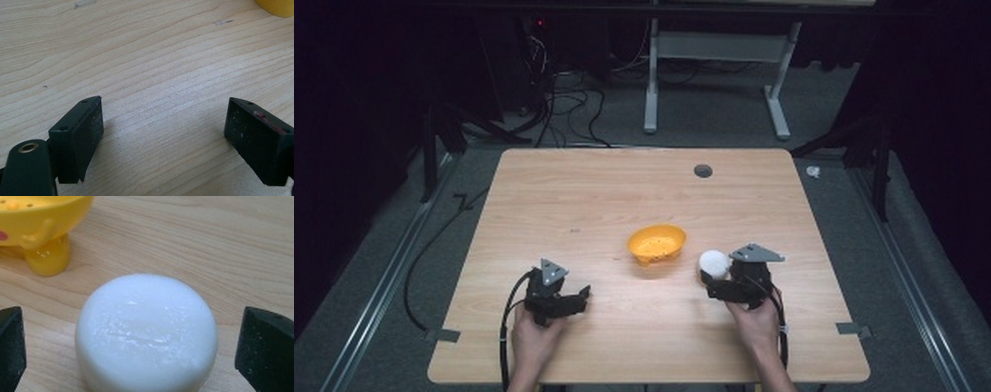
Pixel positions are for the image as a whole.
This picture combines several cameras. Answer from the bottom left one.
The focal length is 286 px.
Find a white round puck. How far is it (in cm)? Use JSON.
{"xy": [147, 341], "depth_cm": 12.2}
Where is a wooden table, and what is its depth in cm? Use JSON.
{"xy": [289, 228], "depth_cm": 21.0}
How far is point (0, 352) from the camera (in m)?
0.078
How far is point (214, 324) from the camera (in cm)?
12.8
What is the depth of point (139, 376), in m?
0.115
